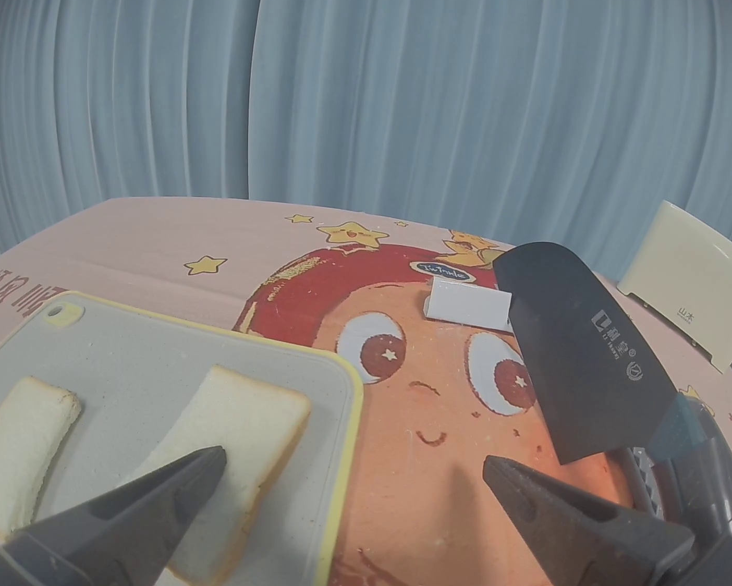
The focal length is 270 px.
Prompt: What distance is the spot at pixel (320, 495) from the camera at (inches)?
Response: 3.1 inches or so.

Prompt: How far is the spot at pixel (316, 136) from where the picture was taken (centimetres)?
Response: Maybe 77.5 centimetres.

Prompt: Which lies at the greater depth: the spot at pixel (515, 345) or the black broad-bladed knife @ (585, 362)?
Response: I think the spot at pixel (515, 345).

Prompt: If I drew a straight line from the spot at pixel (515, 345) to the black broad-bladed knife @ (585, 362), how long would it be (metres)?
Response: Best guess: 0.063 metres.

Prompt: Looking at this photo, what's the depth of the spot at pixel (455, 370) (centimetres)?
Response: It's about 14.6 centimetres away.

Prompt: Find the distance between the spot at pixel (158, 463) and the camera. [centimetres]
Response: Around 7.4 centimetres.

